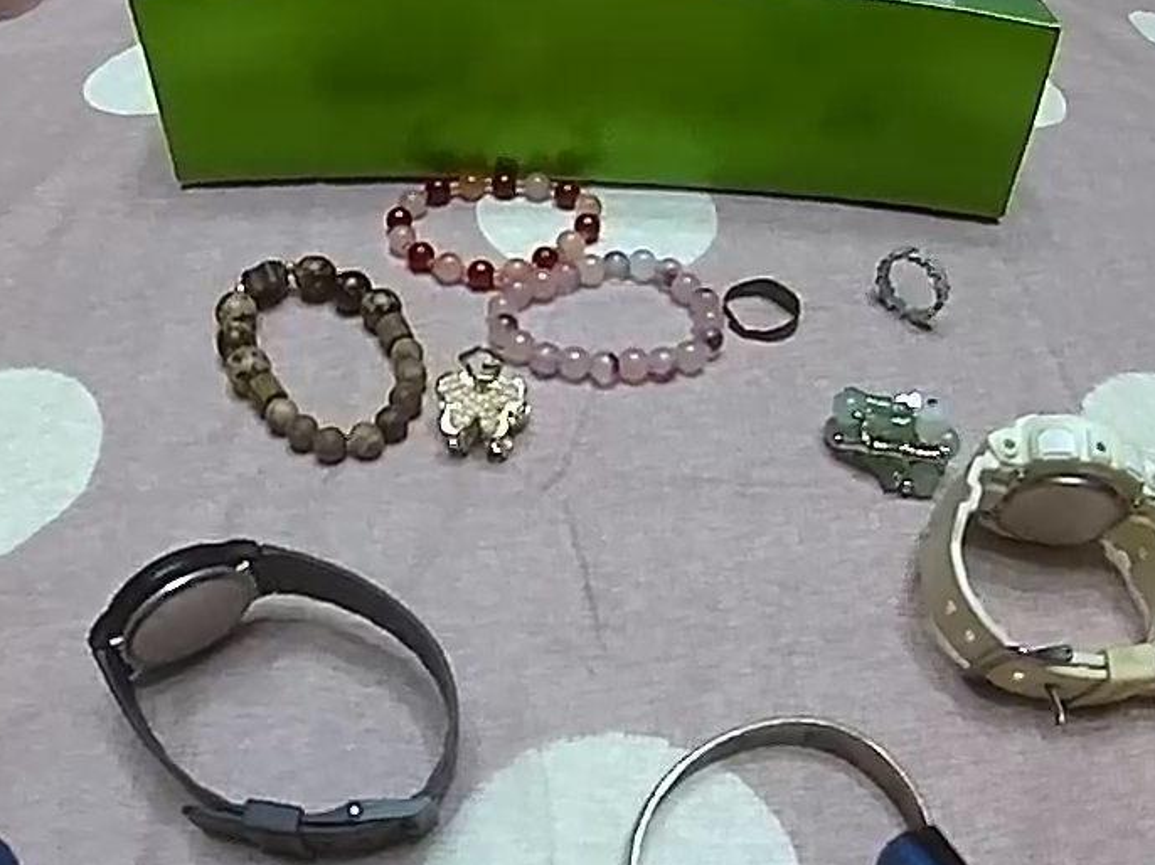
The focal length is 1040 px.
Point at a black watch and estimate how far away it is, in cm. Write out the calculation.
Position in the image: (194, 591)
Edge pixels: (228, 839), (316, 560)
Size in pixels = √((316 - 228)² + (839 - 560)²) = 293 px
True size ≈ 5.7 cm
Depth = focal length × true size / size in pixels = 1040 × 5.7 / 293 = 20.2 cm
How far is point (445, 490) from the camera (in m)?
0.24
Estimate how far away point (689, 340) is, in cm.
25.7
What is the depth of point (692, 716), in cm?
20.1
